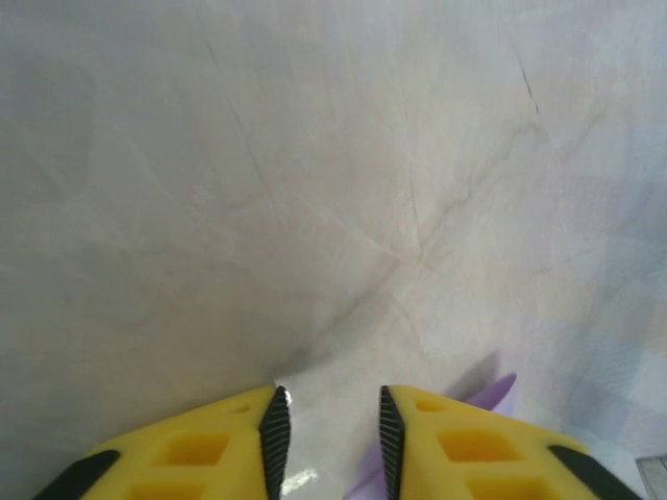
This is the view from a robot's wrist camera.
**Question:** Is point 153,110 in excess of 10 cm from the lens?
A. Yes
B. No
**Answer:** B

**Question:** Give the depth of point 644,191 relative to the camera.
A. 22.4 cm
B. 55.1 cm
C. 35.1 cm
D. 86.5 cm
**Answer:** A

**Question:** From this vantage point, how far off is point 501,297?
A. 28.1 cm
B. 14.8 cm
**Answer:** B

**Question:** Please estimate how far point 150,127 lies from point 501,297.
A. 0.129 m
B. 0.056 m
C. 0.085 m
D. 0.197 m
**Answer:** A

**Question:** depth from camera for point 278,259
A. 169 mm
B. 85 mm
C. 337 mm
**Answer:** B

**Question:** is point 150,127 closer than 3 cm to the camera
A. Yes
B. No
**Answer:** B

